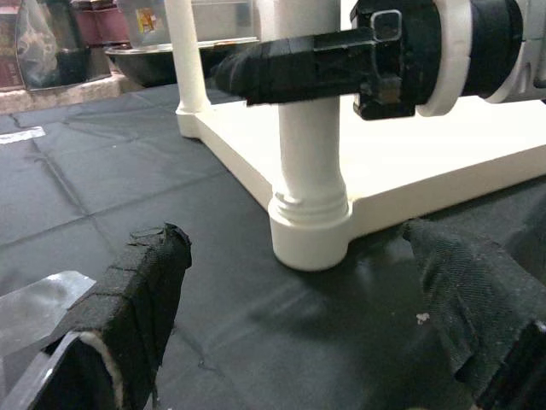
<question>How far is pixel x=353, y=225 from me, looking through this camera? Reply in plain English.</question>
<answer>The range from the camera to pixel x=353, y=225 is 24.4cm.</answer>
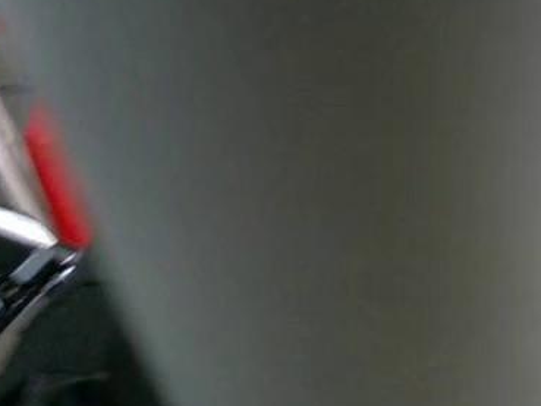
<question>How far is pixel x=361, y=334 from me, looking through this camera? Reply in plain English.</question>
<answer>The range from the camera to pixel x=361, y=334 is 5.7cm.</answer>
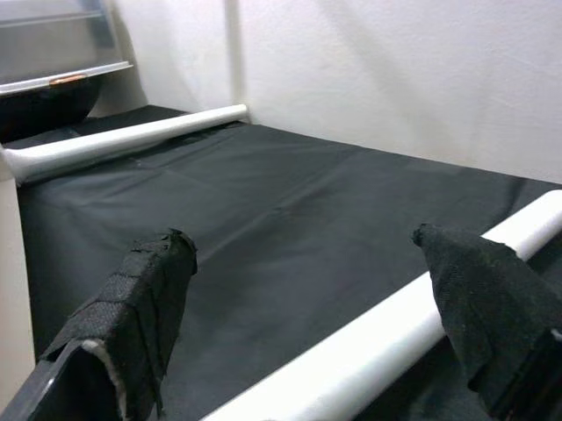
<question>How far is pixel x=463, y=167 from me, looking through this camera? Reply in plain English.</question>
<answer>The range from the camera to pixel x=463, y=167 is 46.4cm.</answer>
